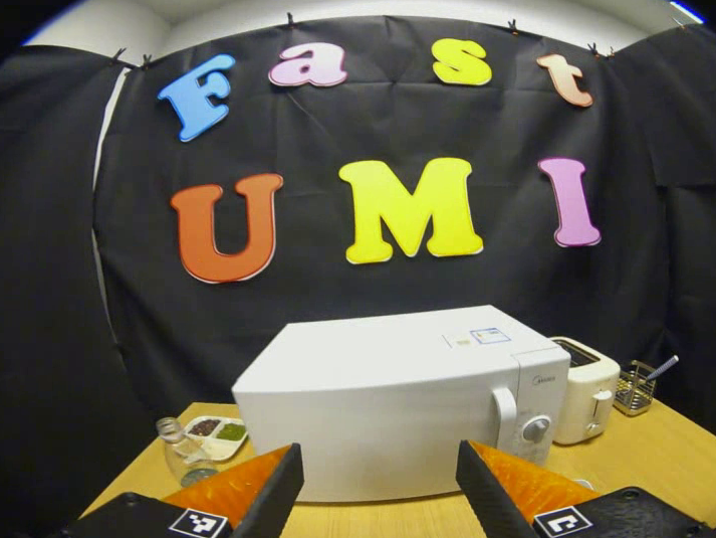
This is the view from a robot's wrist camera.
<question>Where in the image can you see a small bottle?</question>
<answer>(177, 443)</answer>
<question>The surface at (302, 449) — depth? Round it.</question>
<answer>It's roughly 0.31 m from the lens.</answer>
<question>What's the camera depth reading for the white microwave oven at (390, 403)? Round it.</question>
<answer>0.30 m, roughly.</answer>
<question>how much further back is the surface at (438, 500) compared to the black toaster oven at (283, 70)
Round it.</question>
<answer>I can't find the black toaster oven in this picture.</answer>
